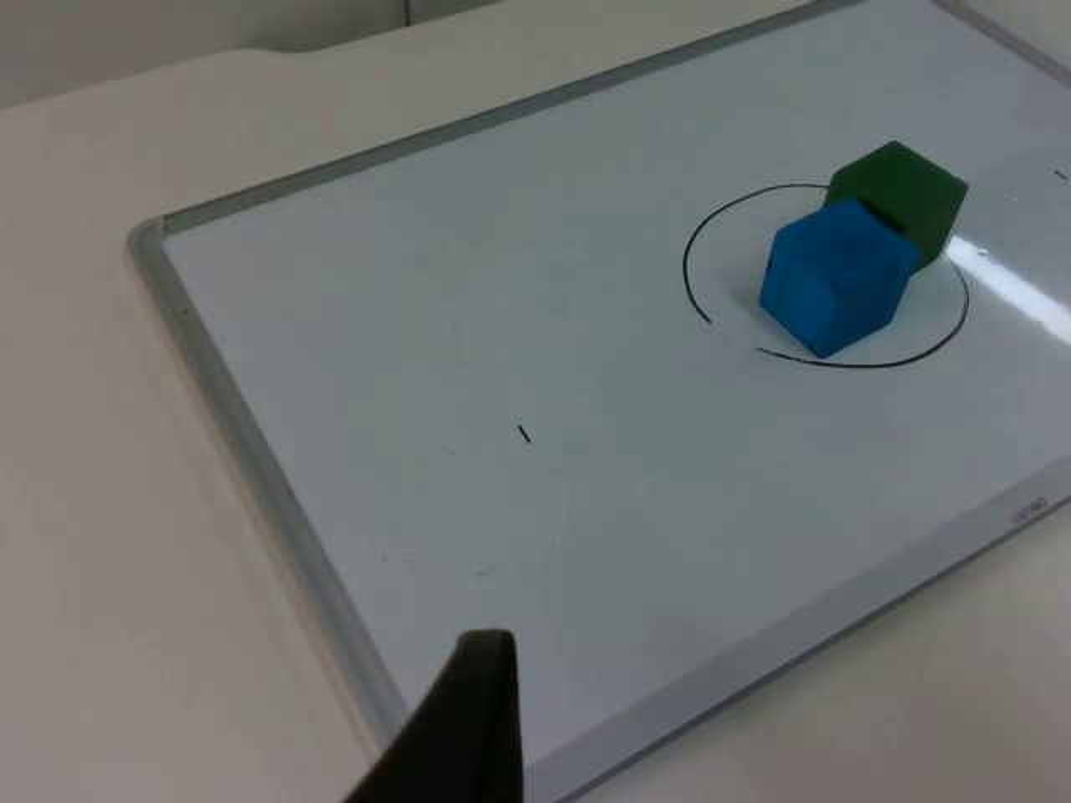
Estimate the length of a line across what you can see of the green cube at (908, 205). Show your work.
True span ~ 6.3 cm
Opposite edges: (845, 167), (950, 230)
Span in the image = sqrt((950 - 845)**2 + (230 - 167)**2) = 122 px
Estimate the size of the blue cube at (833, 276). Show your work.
True span ~ 6.6 cm
Opposite edges: (788, 328), (882, 222)
Span in the image = sqrt((882 - 788)**2 + (328 - 222)**2) = 142 px
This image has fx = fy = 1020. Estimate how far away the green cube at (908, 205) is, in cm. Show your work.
Distance = focal length * true span / span in the image = 1020 * 6.3 / 122 = 52.7 cm
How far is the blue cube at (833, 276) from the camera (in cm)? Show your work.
Distance = focal length * true span / span in the image = 1020 * 6.6 / 142 = 47.4 cm
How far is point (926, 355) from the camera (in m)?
0.516
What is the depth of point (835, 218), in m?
0.501
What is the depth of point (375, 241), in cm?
57.0
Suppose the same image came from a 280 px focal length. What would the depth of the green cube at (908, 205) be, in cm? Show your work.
Distance = focal length * true span / span in the image = 280 * 6.3 / 122 = 14.5 cm
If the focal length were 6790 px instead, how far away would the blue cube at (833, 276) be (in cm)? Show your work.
Distance = focal length * true span / span in the image = 6790 * 6.6 / 142 = 315.6 cm
